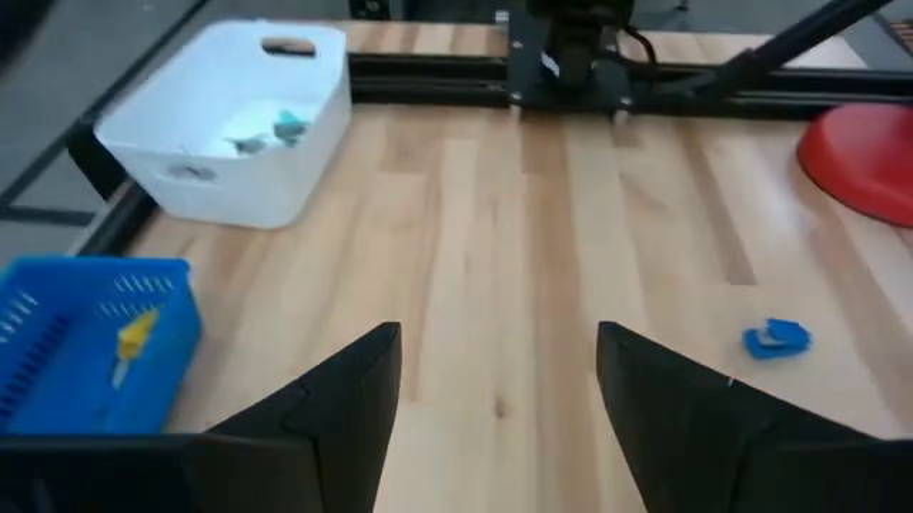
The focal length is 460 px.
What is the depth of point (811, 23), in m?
0.40
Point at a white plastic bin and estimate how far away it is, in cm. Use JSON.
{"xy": [210, 101], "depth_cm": 43.9}
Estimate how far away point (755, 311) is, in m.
0.33
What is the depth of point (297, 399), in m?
0.07
